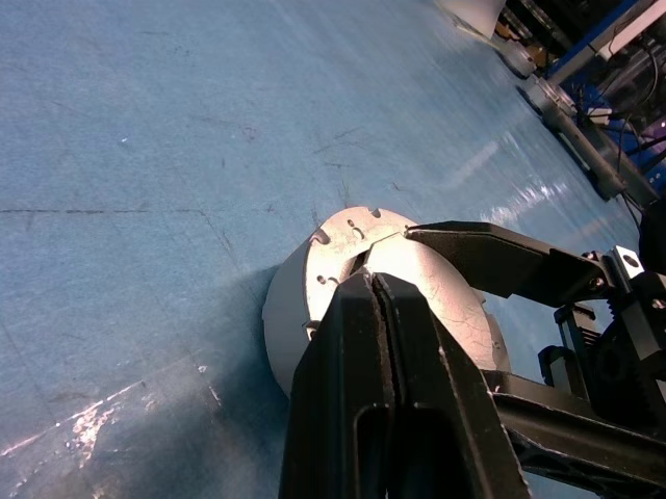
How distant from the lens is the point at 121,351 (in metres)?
0.110

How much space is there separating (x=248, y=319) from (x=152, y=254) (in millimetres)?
38

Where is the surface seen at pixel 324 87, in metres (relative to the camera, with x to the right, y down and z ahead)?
(-0.008, -0.113, 0.279)

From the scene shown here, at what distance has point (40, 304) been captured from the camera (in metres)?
0.104

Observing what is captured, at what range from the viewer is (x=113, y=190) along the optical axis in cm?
13.7

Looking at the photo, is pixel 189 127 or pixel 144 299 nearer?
pixel 144 299

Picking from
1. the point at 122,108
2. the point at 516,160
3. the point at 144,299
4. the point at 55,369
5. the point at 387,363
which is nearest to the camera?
the point at 387,363

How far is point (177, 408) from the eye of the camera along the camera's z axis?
0.112m

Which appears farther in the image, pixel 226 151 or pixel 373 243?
pixel 226 151

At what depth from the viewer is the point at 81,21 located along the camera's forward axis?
174 millimetres

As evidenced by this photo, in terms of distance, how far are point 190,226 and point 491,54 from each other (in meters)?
0.778

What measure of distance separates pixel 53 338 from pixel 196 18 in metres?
0.200

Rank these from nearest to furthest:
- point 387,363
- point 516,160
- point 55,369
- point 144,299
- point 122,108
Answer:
point 387,363
point 55,369
point 144,299
point 122,108
point 516,160

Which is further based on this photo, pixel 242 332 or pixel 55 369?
pixel 242 332

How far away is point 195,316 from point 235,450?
42 millimetres

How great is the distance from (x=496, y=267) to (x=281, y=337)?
8.3 cm

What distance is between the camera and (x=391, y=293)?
8.3 cm

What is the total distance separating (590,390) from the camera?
0.447ft

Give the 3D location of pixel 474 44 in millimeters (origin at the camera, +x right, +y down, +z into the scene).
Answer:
(245, -371, 719)

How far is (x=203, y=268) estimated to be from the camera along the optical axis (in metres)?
0.141

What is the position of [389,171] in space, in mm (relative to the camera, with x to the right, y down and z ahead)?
(36, -54, 270)

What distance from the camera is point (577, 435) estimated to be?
3.76 inches

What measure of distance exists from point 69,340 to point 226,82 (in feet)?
0.509
